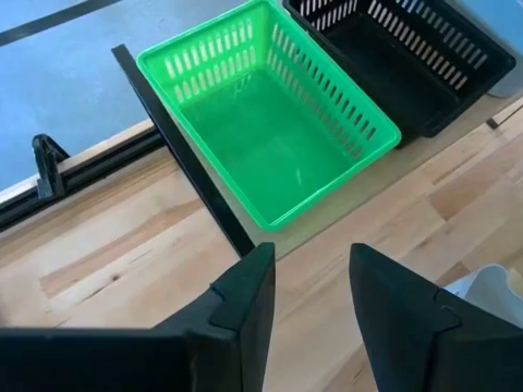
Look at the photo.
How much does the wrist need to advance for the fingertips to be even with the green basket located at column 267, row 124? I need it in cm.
Roughly 21.0 cm
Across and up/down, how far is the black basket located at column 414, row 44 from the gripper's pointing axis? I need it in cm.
Right 10.8 cm and up 8.0 cm
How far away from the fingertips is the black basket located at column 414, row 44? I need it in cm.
Roughly 29.4 cm
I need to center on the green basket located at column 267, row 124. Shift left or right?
Left
